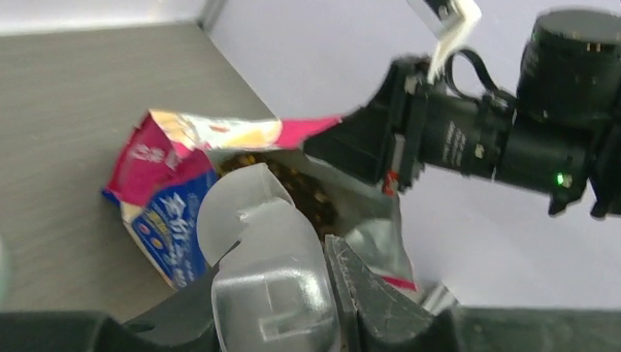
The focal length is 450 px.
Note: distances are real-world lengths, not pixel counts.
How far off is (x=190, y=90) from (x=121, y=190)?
13.91 inches

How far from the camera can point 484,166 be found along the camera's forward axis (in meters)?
0.319

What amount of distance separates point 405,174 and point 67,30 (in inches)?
25.20

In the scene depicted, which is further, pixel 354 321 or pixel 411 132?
pixel 411 132

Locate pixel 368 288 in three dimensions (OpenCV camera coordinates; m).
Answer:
(0.012, 0.024, 0.093)

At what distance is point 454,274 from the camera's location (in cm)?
82.4

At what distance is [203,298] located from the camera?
8.8 centimetres

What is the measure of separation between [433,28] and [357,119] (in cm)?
8.5

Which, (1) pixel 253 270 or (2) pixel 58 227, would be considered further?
(2) pixel 58 227

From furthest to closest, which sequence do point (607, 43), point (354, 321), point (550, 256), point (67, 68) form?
1. point (550, 256)
2. point (67, 68)
3. point (607, 43)
4. point (354, 321)

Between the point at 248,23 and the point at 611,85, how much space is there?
2.534 ft

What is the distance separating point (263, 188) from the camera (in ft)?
0.503

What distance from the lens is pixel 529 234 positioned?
0.728m

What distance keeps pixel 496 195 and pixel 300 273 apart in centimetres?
72.1

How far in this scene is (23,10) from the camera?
2.146 feet

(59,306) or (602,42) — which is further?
(59,306)

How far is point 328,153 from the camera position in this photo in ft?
1.196

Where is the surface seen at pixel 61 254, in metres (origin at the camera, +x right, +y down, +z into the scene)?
(-0.284, 0.089, 0.495)

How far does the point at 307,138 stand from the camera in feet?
1.194

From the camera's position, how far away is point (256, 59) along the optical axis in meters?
0.938

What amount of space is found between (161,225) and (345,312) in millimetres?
368

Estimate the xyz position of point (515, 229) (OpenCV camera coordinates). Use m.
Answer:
(0.337, 0.089, 0.739)

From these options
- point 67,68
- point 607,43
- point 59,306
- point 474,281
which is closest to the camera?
point 607,43
